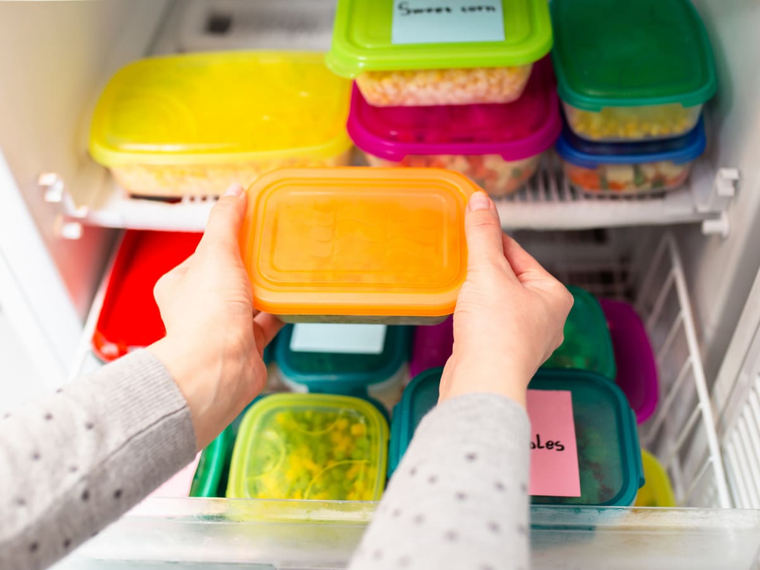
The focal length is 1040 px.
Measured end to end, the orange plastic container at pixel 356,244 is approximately 154 mm.
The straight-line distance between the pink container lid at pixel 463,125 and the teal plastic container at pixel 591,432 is 250 mm.
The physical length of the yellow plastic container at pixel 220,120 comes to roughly 208 mm.
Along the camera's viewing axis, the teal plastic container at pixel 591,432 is 775 mm out.
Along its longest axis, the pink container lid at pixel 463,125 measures 160 mm.
